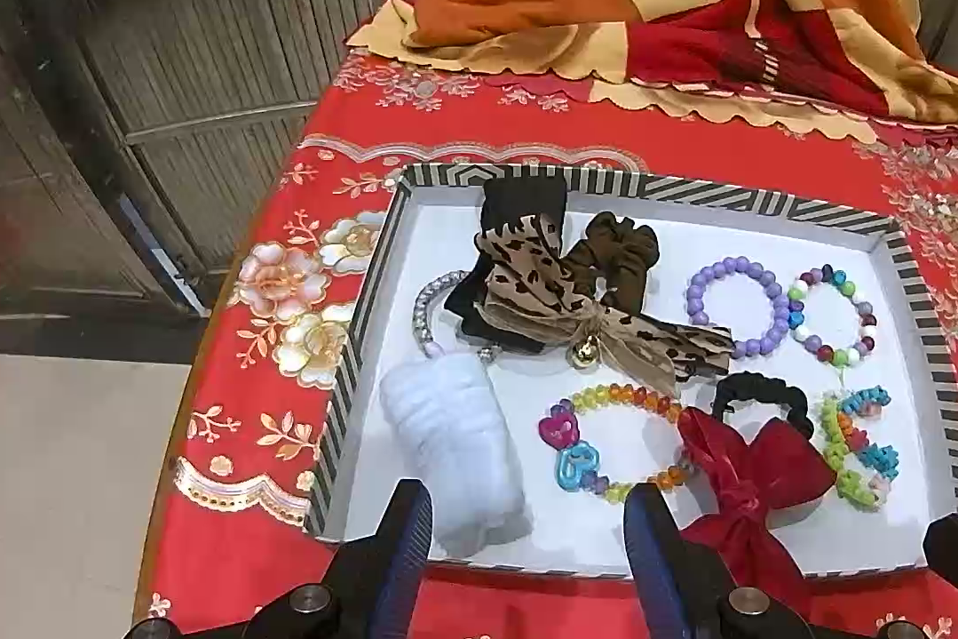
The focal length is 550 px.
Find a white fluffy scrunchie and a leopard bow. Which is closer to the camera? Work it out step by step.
White fluffy scrunchie: pixel (440, 402), depth ≈ 23.2 cm
Leopard bow: pixel (539, 294), depth ≈ 26.0 cm
Compare the depths: 23.2 < 26.0
Closer to the camera: white fluffy scrunchie
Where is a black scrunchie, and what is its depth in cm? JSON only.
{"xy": [741, 386], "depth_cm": 26.3}
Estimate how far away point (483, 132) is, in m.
0.387
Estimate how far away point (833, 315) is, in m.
0.302
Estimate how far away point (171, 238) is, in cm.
105.8
